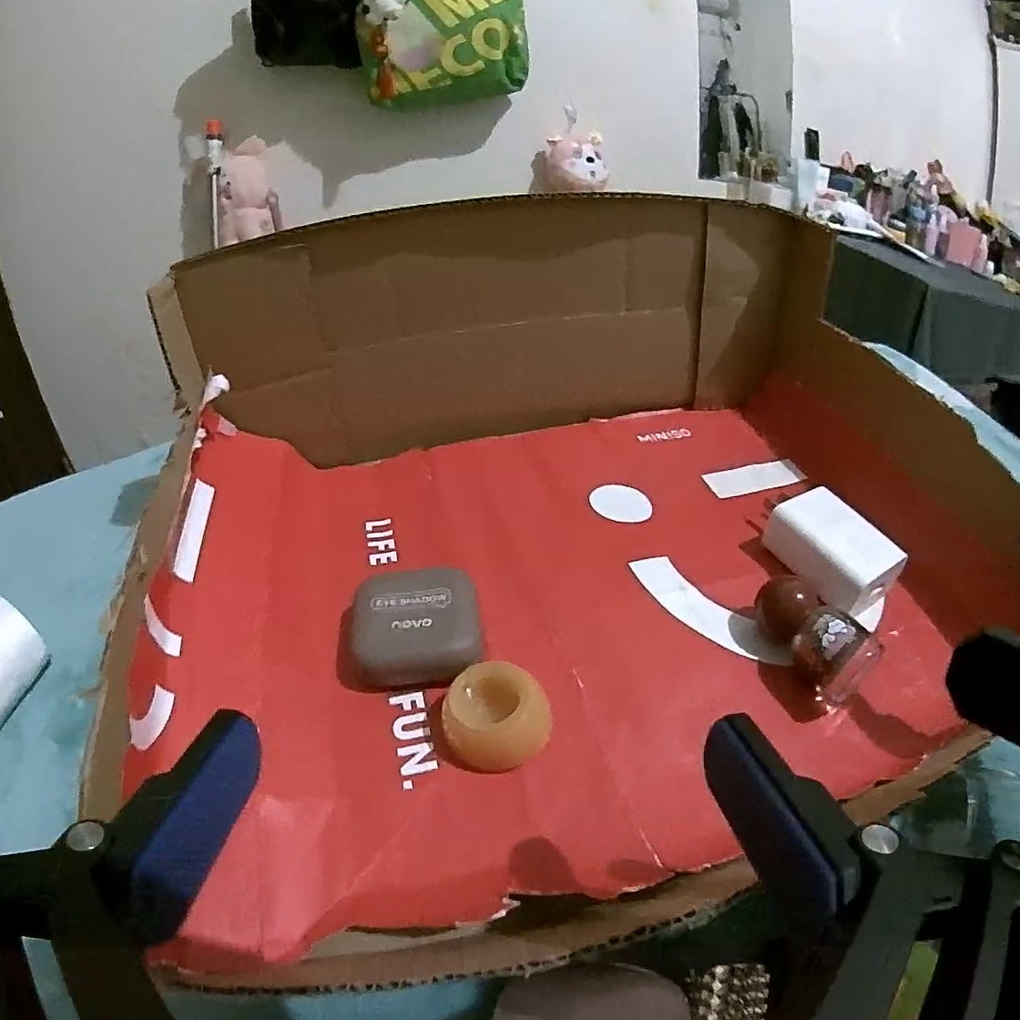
How wide does the grey eye-shadow case measure? Measure in mm.
Answer: 52
Can you measure the open cardboard box at (x=510, y=280) to the brown ball stopper at (x=784, y=602)? Measure in mm.
Answer: 203
If I drew a straight line from the white charger block at (x=833, y=546) to the grey eye-shadow case at (x=412, y=623), how long would it be? Measure in mm.
Answer: 179
What's nearer the camera in this picture, the brown ball stopper or the open cardboard box?
Answer: brown ball stopper
Estimate depth: the white charger block. Measure in mm.
Answer: 207
